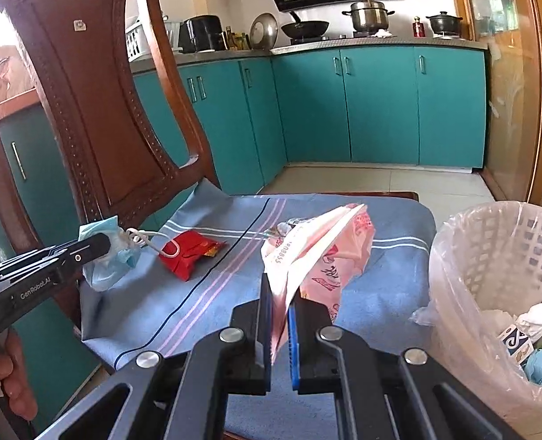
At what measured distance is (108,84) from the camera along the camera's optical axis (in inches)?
13.53

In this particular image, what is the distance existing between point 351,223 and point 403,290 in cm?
17.8

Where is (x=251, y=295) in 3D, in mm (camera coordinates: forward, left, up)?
(306, 23, -87)

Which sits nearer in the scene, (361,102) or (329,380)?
(329,380)

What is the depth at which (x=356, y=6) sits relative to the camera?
48.93 inches

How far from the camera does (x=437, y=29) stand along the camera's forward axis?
1204 millimetres

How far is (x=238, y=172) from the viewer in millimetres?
1280

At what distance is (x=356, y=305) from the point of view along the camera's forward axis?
25.7 centimetres

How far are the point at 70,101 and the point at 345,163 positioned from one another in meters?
1.560

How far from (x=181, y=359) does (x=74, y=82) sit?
0.422 m

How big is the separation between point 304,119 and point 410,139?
654 mm

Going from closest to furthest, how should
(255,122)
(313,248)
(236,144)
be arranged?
(313,248) → (236,144) → (255,122)

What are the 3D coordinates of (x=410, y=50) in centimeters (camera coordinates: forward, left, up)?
(110.7, -73.4, 89.7)

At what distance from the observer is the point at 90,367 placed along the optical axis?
1.955 ft

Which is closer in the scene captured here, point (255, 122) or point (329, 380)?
point (329, 380)

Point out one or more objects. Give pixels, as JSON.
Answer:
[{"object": "pink printed plastic bag", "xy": [321, 252]}]

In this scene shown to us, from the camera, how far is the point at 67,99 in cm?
28.2

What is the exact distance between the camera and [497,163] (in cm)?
104.4
